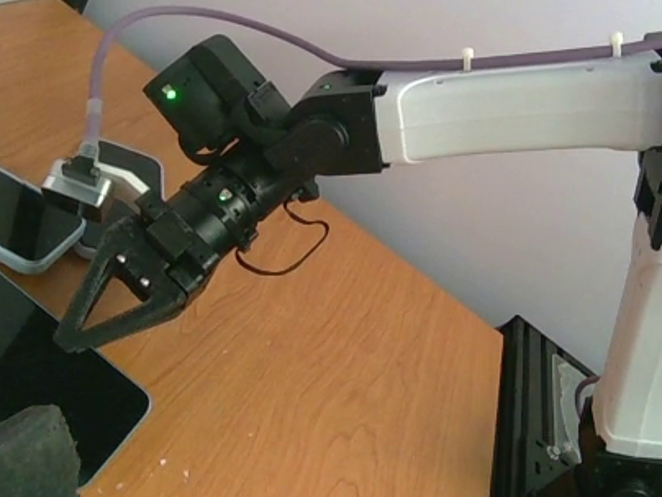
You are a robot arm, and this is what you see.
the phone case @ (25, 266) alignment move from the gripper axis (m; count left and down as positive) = [+0.250, +0.157]
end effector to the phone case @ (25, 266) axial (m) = 0.327
